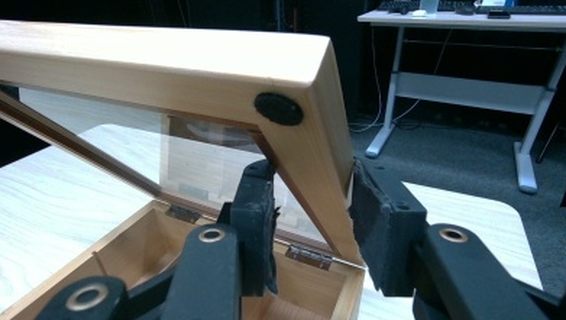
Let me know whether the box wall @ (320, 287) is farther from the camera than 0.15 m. Yes.
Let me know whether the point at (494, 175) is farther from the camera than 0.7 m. Yes.
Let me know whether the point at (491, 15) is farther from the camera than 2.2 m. No.
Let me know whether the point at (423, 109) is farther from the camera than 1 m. Yes.
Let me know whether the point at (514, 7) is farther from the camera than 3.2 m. No.
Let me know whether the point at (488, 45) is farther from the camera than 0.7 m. Yes.
